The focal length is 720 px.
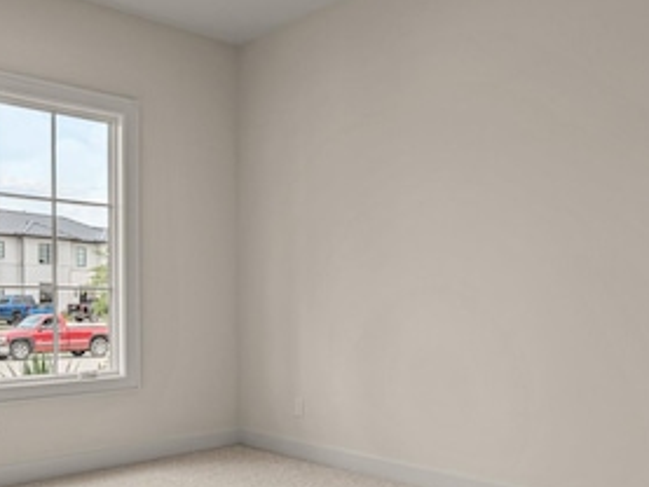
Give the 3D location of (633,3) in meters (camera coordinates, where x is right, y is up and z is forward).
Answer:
(1.28, 0.98, 3.25)

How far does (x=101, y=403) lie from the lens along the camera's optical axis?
164 inches

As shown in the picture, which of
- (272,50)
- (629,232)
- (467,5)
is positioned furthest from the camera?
(272,50)

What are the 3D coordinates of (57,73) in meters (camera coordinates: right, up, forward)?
(-1.53, 0.95, 4.11)

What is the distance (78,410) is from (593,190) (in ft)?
9.77

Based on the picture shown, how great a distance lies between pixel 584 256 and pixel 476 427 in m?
0.99

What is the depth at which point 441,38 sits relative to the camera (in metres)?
3.92

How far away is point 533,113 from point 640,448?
1.58 metres

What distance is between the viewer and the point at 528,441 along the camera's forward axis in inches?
134

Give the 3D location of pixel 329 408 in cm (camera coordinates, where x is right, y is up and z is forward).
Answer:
(2, -102, 433)

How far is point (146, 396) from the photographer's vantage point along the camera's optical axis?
4379 millimetres

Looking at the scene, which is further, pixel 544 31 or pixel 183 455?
pixel 183 455

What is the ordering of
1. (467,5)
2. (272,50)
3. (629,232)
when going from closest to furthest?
1. (629,232)
2. (467,5)
3. (272,50)

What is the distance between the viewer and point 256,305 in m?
4.83

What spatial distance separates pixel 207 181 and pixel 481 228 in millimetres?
1981

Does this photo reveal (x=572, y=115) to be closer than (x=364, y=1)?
Yes

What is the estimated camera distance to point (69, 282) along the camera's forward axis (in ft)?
13.8

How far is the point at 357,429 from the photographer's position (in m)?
4.17

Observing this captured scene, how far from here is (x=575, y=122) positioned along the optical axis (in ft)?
11.1

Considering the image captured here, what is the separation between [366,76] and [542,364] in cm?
191

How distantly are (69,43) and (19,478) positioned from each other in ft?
8.16

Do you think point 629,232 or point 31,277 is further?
point 31,277

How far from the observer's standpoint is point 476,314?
3666 mm
